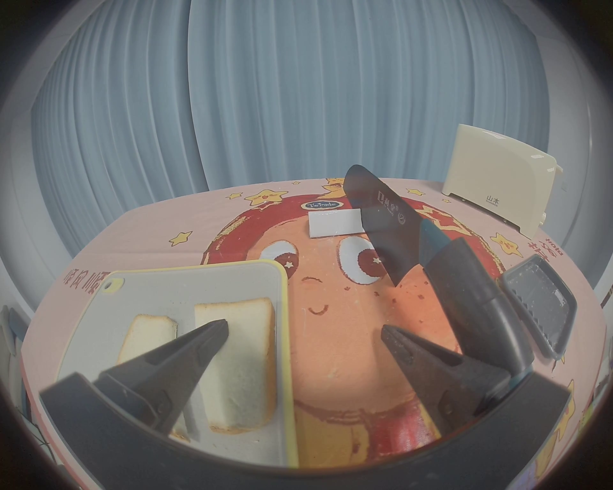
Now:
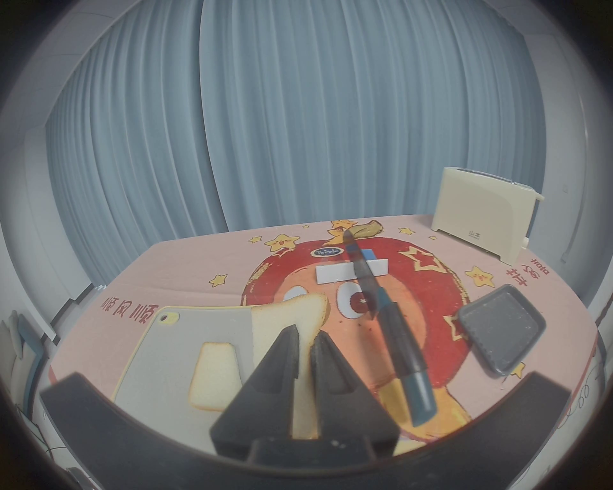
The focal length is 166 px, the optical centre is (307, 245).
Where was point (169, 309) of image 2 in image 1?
[116, 274]
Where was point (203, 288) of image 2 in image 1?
[160, 248]
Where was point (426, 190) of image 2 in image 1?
[426, 167]
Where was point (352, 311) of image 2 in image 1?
[363, 274]
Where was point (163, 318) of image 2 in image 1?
[107, 285]
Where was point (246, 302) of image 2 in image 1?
[208, 261]
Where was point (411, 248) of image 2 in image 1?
[425, 207]
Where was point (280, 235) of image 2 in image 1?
[264, 190]
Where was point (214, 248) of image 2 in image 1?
[185, 206]
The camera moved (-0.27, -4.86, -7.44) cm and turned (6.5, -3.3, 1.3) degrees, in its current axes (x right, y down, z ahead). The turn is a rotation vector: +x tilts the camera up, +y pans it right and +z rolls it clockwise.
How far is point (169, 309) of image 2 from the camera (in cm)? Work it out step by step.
Same point in image 1: (116, 274)
Lens distortion: too large to triangulate
Depth ≈ 22.2 cm
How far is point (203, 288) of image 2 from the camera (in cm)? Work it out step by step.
Same point in image 1: (160, 248)
Lens distortion: too large to triangulate
Depth ≈ 27.0 cm
